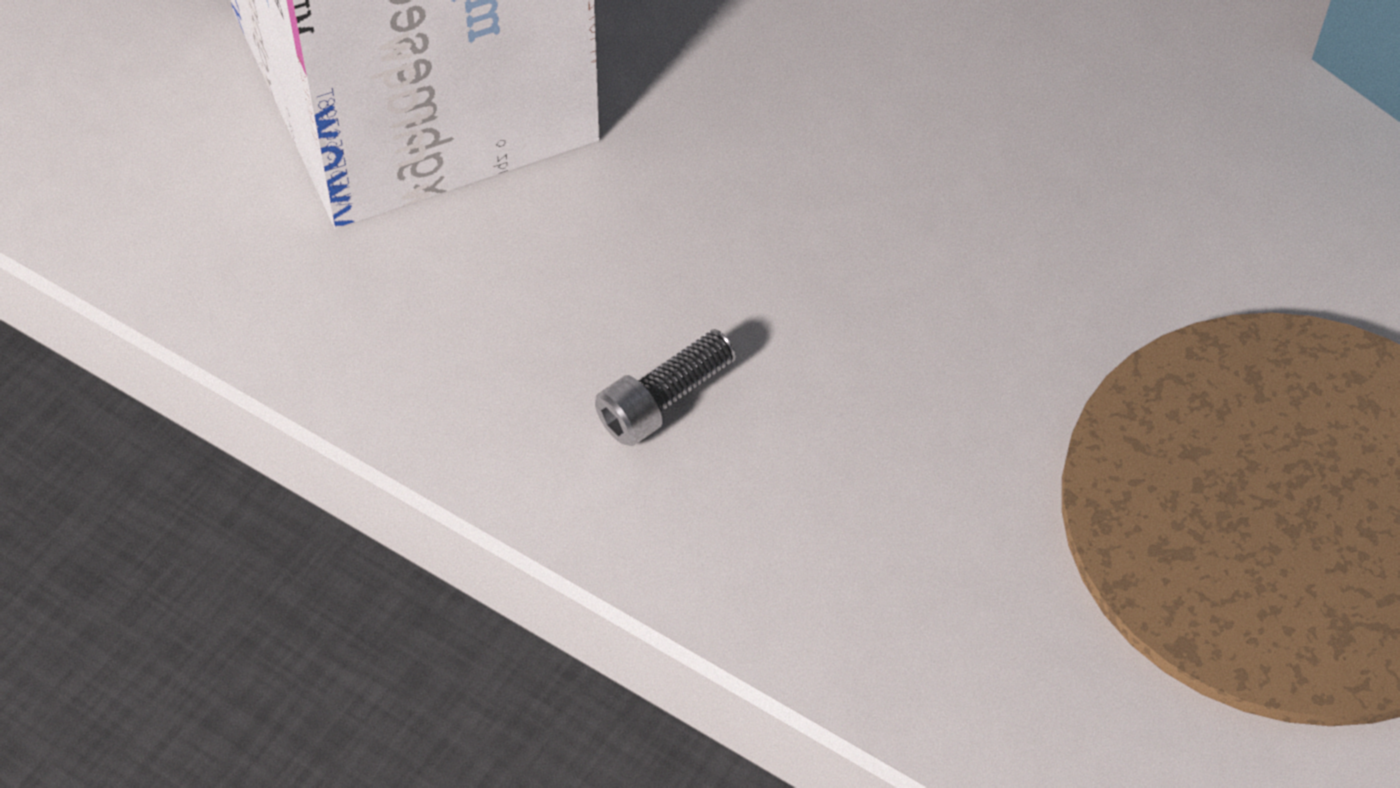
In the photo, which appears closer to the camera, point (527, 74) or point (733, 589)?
point (733, 589)

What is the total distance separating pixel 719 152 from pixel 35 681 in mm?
1024

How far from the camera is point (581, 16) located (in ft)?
1.564

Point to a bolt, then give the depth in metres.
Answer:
(660, 388), 0.462 metres

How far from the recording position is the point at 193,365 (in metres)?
0.476

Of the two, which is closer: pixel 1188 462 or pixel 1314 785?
pixel 1314 785

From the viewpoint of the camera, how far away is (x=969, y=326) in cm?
48.3

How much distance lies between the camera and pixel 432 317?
0.483m

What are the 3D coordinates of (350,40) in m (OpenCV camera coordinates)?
(-0.067, -0.068, 0.454)

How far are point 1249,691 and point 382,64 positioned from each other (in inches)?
8.02

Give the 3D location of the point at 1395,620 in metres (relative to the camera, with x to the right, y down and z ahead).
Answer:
(0.130, 0.042, 0.441)

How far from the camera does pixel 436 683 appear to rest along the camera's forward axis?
4.676 ft

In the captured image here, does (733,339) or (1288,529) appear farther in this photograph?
(733,339)

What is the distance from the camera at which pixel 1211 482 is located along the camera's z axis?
1.501ft

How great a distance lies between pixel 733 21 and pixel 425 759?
0.931 metres

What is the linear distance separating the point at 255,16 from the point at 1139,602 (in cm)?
21.9

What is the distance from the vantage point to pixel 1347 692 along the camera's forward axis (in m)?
0.432

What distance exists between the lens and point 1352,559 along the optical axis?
44.8cm
